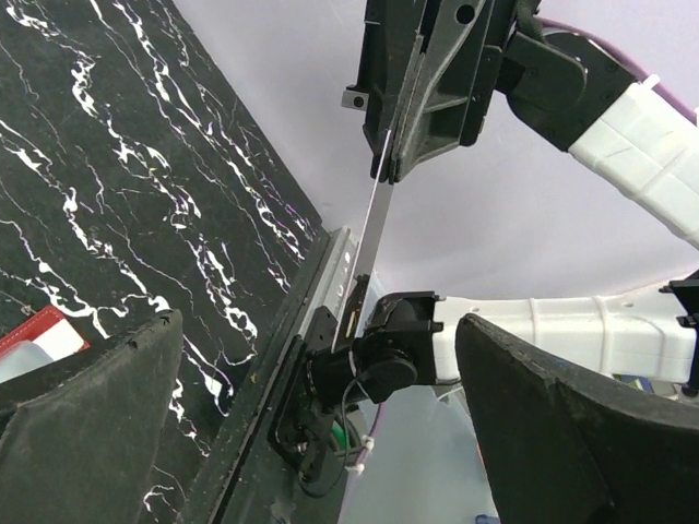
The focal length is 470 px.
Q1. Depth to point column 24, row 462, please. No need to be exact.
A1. 7 cm

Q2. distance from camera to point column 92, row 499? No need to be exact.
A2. 9 cm

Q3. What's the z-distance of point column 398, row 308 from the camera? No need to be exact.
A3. 45 cm

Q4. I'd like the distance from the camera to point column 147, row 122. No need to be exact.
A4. 43 cm

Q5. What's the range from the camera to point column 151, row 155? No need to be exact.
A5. 42 cm

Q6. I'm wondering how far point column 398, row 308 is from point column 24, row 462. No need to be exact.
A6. 39 cm

